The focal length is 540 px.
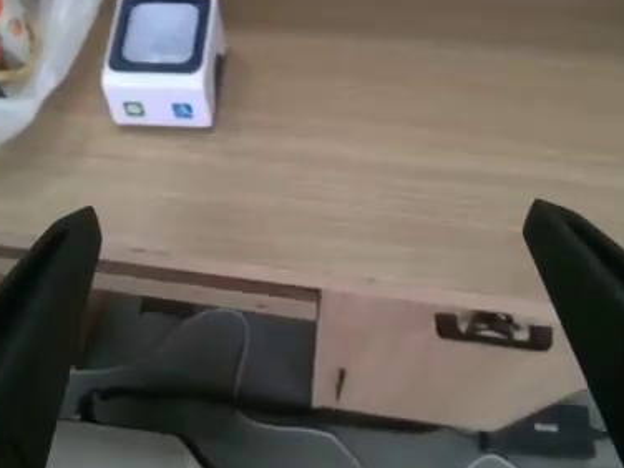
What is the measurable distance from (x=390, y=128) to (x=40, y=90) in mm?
315

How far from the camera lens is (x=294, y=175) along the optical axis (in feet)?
1.588

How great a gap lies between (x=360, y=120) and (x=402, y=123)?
0.038 m

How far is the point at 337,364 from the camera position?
2.373ft

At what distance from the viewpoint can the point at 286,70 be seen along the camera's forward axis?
21.47 inches

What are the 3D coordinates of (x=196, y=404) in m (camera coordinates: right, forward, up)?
(-0.233, 1.079, -0.345)

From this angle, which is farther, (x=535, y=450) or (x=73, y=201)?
(x=535, y=450)

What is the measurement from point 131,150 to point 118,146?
0.54 inches

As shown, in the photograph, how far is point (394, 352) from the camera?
650 millimetres

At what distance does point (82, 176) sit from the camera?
1.567ft

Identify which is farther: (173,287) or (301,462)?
(301,462)

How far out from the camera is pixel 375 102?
1.730 feet

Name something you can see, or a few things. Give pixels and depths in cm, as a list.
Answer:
- scanner (160, 55): 47.2 cm

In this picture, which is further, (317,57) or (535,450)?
(535,450)

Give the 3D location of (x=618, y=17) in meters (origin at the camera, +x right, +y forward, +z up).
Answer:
(0.313, 0.589, 0.222)

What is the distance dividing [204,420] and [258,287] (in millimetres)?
655

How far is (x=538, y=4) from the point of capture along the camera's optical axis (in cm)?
59.8

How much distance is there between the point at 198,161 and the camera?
0.489 meters
